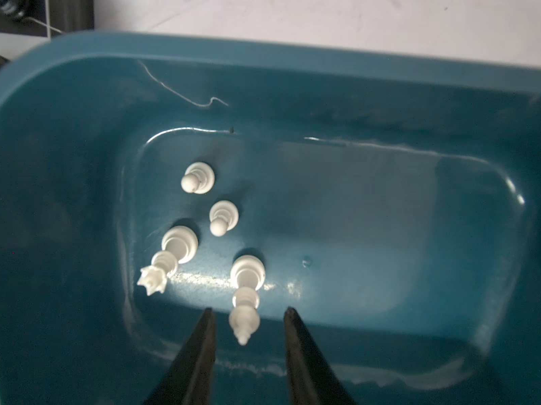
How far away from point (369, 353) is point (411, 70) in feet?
0.505

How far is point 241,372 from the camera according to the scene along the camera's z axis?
0.143 meters

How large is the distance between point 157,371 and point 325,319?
104mm

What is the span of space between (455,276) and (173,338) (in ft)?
0.563

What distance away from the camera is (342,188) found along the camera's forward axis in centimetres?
12.7

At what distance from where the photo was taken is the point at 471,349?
154mm

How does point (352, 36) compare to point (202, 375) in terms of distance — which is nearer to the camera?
point (202, 375)

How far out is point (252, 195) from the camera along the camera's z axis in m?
0.125

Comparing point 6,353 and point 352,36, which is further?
point 352,36

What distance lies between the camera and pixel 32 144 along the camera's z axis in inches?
2.60

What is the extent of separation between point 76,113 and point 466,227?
191mm

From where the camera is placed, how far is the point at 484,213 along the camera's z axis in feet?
0.445

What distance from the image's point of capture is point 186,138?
0.375ft

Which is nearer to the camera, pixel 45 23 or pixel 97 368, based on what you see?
pixel 45 23

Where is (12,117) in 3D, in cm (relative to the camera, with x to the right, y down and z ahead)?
(-7.3, -2.2, 5.6)

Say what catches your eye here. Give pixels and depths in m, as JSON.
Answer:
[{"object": "blue tray", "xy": [36, 140], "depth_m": 0.066}]

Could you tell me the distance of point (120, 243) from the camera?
0.122 m

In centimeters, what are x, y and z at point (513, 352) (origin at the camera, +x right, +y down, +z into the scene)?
(13.0, 7.6, 14.1)
